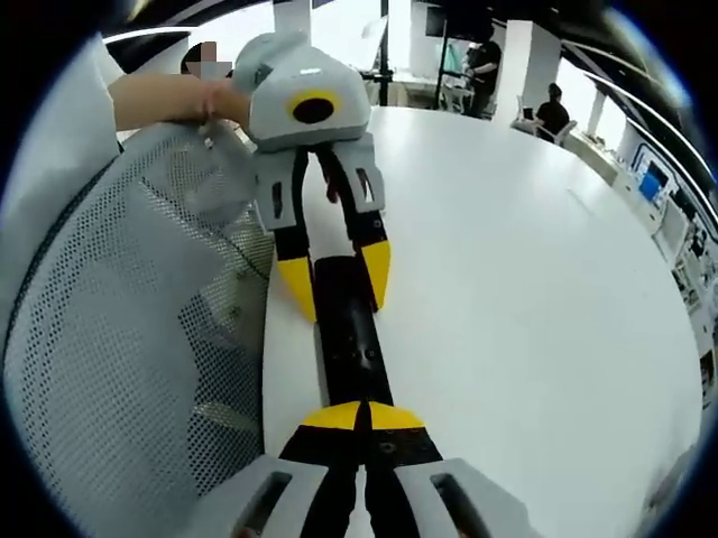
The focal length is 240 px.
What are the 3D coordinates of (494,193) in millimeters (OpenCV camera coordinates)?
(196, -136, 285)

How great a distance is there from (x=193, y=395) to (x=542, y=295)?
0.300 meters

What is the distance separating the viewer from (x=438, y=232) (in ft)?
0.756

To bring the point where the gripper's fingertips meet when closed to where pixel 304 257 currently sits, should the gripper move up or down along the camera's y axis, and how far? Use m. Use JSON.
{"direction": "up", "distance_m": 0.075}

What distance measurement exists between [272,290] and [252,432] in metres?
0.114

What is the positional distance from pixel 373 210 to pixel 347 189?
2.3cm

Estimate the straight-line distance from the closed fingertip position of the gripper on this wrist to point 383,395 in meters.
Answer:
0.012

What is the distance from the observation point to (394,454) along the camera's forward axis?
5.9cm

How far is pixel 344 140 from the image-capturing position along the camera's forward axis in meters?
0.138

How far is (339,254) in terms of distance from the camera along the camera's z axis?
212 mm

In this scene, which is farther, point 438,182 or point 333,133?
point 438,182

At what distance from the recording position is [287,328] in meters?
0.169

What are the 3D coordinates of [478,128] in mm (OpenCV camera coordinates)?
(343, -459, 506)

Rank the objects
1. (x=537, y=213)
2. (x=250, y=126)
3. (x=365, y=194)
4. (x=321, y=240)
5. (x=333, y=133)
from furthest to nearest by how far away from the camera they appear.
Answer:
(x=537, y=213)
(x=321, y=240)
(x=365, y=194)
(x=333, y=133)
(x=250, y=126)

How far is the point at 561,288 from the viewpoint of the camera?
0.620ft

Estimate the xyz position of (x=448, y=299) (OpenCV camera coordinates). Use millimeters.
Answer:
(72, 11, 184)

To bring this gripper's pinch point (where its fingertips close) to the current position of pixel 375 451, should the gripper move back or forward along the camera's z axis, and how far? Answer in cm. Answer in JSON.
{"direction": "back", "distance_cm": 6.6}

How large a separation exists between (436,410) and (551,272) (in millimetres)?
202

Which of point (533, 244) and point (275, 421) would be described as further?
point (533, 244)

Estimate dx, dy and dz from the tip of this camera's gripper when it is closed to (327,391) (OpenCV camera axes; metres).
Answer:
(-0.033, 0.013, 0.016)

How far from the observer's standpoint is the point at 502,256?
21.3cm

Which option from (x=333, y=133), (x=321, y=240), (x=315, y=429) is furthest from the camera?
(x=321, y=240)

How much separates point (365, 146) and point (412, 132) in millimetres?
374

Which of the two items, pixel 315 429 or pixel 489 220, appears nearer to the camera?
pixel 315 429

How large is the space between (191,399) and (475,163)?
48.3 cm

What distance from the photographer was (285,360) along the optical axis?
0.155 metres

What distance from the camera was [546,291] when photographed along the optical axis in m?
0.187
